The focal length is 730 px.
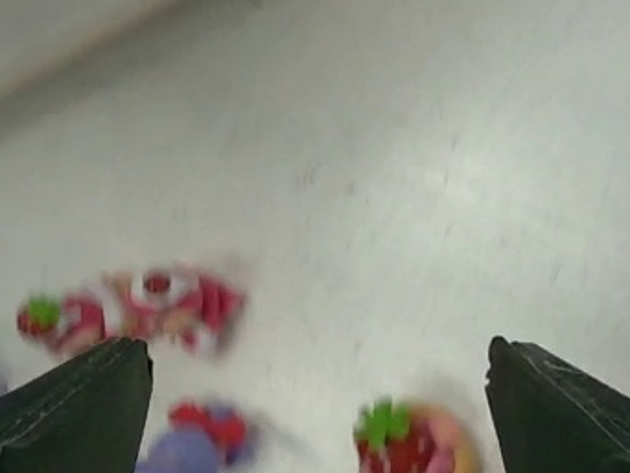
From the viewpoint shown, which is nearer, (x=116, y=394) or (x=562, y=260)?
(x=116, y=394)

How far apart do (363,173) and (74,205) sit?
0.185m

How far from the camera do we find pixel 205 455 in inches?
13.68

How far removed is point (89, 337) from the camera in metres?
0.381

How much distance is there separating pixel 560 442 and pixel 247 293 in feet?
1.006

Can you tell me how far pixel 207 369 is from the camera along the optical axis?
397 millimetres

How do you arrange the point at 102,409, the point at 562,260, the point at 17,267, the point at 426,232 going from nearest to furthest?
the point at 102,409 → the point at 562,260 → the point at 426,232 → the point at 17,267

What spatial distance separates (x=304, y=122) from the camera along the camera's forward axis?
39.1 centimetres

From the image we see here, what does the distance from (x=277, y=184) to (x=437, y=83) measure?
100 mm

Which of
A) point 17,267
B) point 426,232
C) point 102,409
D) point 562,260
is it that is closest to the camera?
point 102,409

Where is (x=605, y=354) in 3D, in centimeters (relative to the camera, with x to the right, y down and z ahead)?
(13.0, 5.3, 32.3)

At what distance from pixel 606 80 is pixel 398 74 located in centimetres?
10.1

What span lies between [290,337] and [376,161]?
0.102 meters

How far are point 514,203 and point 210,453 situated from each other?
0.618 ft

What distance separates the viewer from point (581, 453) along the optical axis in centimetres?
8.6

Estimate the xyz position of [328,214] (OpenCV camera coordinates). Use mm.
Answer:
(7, -12, 380)

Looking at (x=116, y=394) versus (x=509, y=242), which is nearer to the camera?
(x=116, y=394)

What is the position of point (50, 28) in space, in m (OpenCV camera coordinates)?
(-0.139, -0.110, 0.380)

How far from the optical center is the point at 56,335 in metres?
0.368

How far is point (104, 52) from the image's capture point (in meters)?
0.446

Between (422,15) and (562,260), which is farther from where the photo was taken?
(422,15)

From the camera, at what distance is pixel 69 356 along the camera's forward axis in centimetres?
38.5

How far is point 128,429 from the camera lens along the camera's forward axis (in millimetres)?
126
